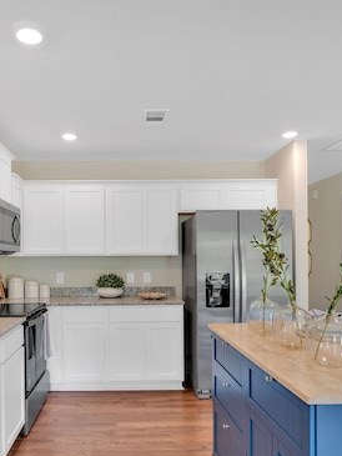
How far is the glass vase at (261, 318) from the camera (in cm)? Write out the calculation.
Endpoints: (267, 298), (267, 334)
Actual span ≈ 20.1 cm
Span in the image = 334 - 298 = 36 px
Focal length ≈ 360 px
Distance = focal length * actual span / span in the image = 360 * 20.1 / 36 = 201.0 cm
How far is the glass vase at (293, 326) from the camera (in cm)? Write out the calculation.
Endpoints: (290, 305), (290, 347)
Actual span ≈ 20.7 cm
Span in the image = 347 - 305 = 42 px
Distance = focal length * actual span / span in the image = 360 * 20.7 / 42 = 177.4 cm
